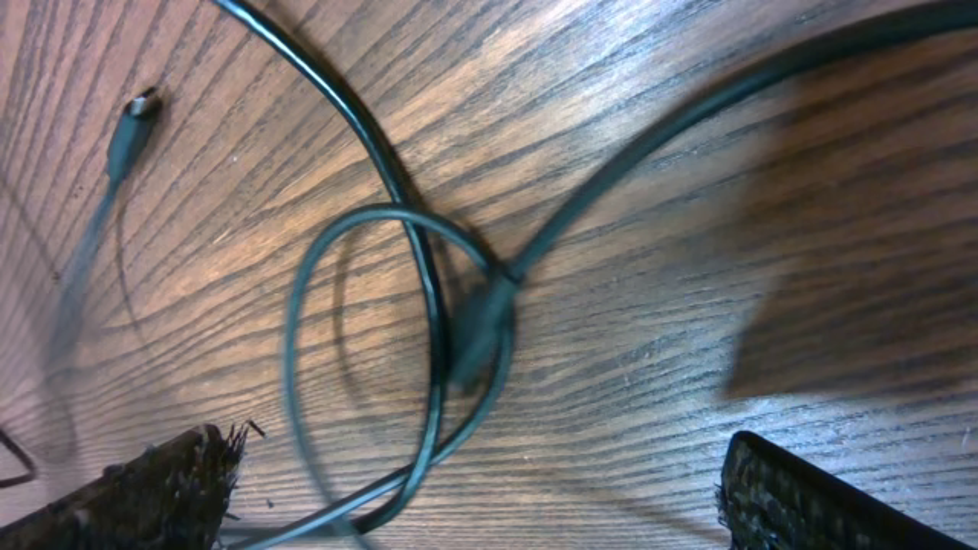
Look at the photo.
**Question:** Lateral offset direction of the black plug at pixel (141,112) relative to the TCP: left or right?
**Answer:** Left for the black plug at pixel (141,112).

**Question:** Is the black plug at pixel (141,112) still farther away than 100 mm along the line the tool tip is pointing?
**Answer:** no

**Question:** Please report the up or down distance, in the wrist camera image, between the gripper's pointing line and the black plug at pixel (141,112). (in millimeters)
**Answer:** Nudge it 53 mm up.

